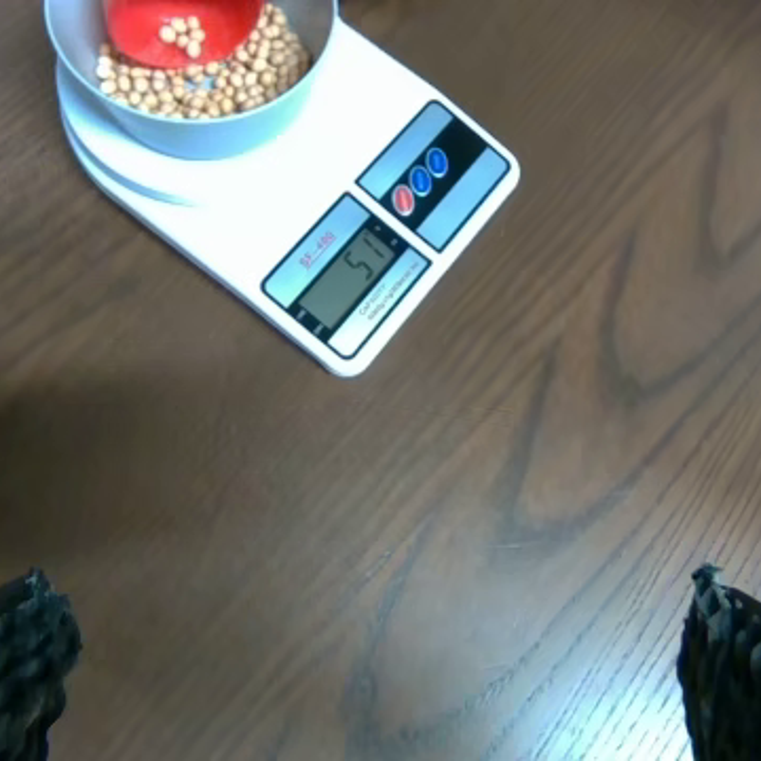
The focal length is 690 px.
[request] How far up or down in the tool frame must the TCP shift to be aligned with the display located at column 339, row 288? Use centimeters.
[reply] down 3.3
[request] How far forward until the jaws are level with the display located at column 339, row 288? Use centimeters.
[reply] 24.5
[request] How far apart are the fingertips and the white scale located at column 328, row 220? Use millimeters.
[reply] 266
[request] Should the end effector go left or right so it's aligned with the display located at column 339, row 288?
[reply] left
